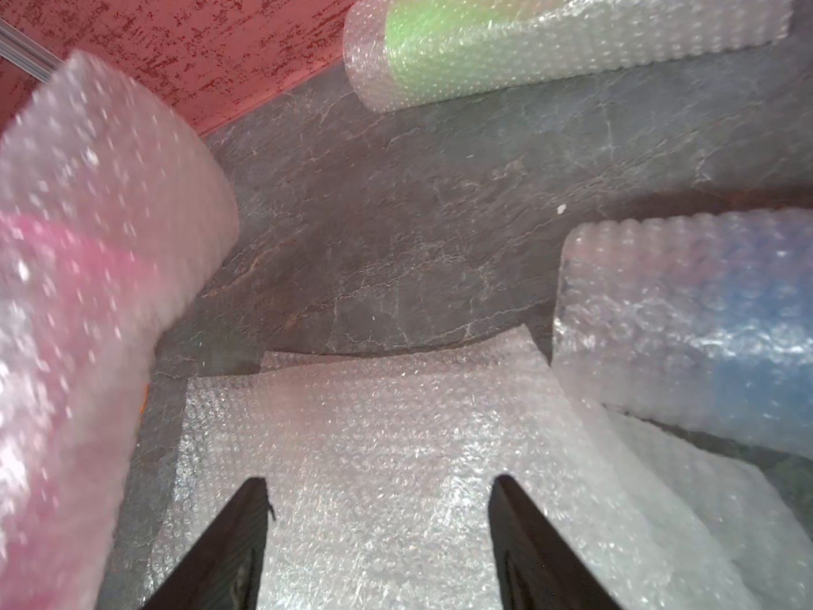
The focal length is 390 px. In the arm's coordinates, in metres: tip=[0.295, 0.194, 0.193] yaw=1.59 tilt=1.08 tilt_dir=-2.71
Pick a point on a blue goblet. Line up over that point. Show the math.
Blue goblet: pixel (785, 333)
Where the gripper would land: (557, 503)
Gap right in the image ≈ 0.103 m
Gap up in the image ≈ 0.049 m
Image right, in the arm's axes = (cos(yaw), sin(yaw)) = (cos(1.59), sin(1.59)) = (-0.019, 1.000)
Image up, in the arm's axes = (-sin(yaw), cos(yaw)) = (-1.000, -0.019)
Move = gap right * image right + gap up * image up = 0.103 * (-0.019, 1.000) + 0.049 * (-1.000, -0.019) = (-0.051, 0.102) m
Goal = tip + move = (0.295, 0.194) + (-0.051, 0.102) = (0.244, 0.296) m
Length of the move = sqrt((-0.051)^2 + 0.102^2) = 0.114 m
Lined up already (within 0.02 m)? 0.114 >= 0.02, so no
